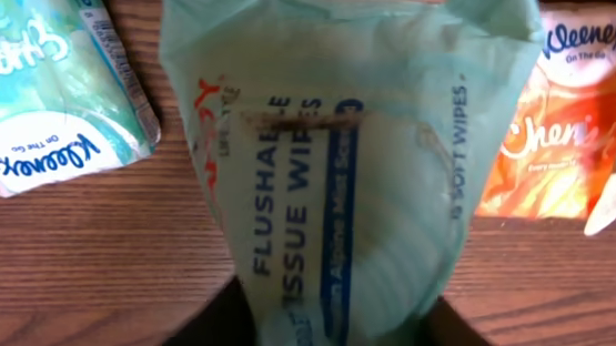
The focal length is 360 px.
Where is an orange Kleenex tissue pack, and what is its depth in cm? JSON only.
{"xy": [558, 113], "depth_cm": 11.7}
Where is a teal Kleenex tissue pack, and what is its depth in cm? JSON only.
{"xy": [42, 80], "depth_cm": 10.3}
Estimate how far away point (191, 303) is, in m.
0.163
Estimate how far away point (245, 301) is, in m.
0.068
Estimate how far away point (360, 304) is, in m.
0.063
